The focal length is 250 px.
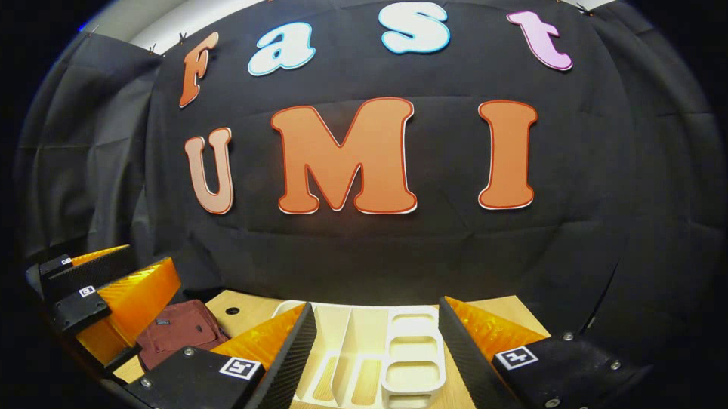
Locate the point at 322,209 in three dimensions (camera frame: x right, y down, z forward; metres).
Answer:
(-0.105, 0.014, 0.604)

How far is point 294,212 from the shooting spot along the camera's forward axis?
2.044ft

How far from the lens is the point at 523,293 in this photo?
0.603m

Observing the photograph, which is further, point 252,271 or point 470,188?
point 252,271

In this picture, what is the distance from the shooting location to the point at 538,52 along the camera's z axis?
1.331ft

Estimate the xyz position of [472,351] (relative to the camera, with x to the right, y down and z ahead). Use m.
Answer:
(0.049, 0.076, 0.083)

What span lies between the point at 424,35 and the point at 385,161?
0.403m

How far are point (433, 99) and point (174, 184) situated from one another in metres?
0.942

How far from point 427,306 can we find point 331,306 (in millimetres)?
199

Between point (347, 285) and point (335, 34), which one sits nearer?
point (335, 34)

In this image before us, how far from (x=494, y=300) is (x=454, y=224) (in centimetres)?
36.7

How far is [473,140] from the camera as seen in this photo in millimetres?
493

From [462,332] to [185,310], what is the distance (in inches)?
28.13

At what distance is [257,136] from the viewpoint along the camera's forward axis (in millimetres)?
596

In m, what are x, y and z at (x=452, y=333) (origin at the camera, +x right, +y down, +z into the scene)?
(0.051, 0.084, 0.115)

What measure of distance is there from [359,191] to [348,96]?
26.2 centimetres

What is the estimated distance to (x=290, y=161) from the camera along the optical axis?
585 mm

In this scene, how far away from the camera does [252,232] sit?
2.251ft

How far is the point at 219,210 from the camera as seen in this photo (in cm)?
69.0

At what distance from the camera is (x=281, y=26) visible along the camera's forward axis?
0.533 meters

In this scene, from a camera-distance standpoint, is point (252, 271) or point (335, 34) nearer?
point (335, 34)
